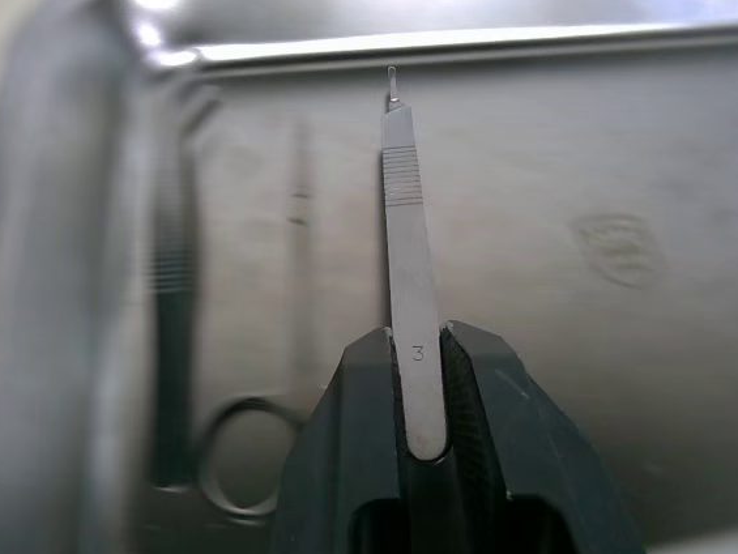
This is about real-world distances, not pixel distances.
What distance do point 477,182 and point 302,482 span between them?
0.107 meters

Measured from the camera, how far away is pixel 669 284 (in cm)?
13.4

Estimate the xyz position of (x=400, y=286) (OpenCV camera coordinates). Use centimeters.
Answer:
(0.6, 0.2, 10.4)

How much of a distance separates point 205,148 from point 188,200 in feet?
0.062

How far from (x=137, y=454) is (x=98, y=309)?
0.037 metres

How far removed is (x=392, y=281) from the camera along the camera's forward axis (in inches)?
4.13

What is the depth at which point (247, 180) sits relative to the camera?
0.478 ft

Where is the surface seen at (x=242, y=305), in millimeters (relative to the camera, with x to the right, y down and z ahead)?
(-32, 7, 126)

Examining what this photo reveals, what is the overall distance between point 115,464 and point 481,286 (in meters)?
0.093

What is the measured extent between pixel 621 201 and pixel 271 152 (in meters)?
0.102

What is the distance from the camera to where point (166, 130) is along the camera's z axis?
15.0 centimetres

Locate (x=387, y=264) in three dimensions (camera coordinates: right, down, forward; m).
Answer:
(0.005, -0.003, 0.132)

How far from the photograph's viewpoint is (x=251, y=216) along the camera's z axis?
0.460 ft

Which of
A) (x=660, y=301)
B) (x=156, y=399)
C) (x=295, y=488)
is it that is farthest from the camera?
(x=660, y=301)

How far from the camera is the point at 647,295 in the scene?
133 millimetres

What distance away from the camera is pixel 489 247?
13.6 centimetres

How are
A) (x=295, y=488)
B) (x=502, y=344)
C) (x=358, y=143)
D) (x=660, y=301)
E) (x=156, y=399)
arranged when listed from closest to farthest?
(x=295, y=488) < (x=502, y=344) < (x=156, y=399) < (x=660, y=301) < (x=358, y=143)

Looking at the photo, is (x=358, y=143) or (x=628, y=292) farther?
(x=358, y=143)

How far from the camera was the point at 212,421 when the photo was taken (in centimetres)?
10.9

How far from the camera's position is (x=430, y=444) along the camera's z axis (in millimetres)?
84

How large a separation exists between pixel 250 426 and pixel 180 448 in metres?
0.015

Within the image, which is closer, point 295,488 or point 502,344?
point 295,488
